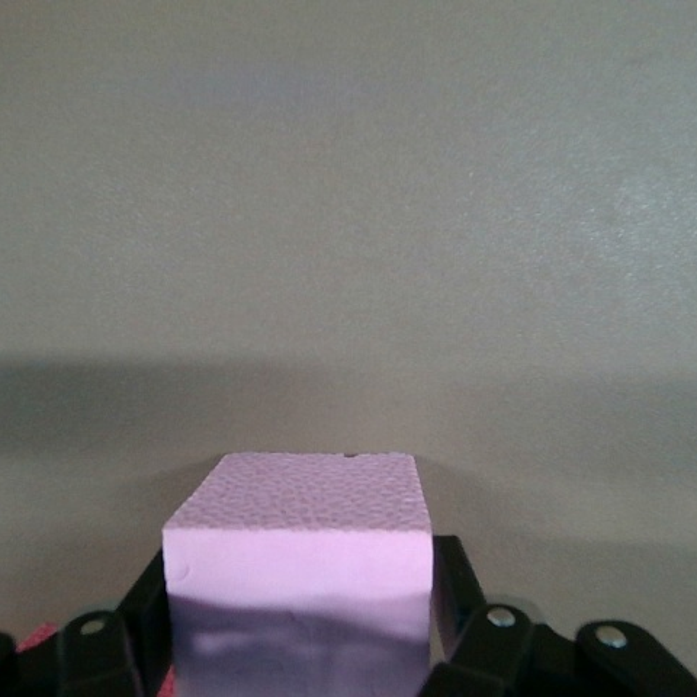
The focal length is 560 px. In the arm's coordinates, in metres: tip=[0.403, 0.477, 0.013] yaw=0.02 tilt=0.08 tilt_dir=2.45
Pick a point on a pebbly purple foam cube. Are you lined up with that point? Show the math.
Pebbly purple foam cube: at (296, 555)
Going straight down, the gripper lands at: (313, 555)
Offset right in the image ≈ 0.002 m
Offset up in the image ≈ 0.020 m
Image right, in the arm's axes = (cos(yaw), sin(yaw)) = (cos(0.02), sin(0.02)) = (1.000, 0.020)
Image up, in the arm's axes = (-sin(yaw), cos(yaw)) = (-0.020, 1.000)
Move = offset right × image right + offset up × image up = 0.002 × (1.000, 0.020) + 0.020 × (-0.020, 1.000) = (0.002, 0.020) m
New position = tip + move = (0.403, 0.477) + (0.002, 0.020) = (0.405, 0.497) m
Length of the move = √(0.002² + 0.020²) = 0.02010 m
Lined up (within 0.02 m)? 0.02010 ≥ 0.02, so no
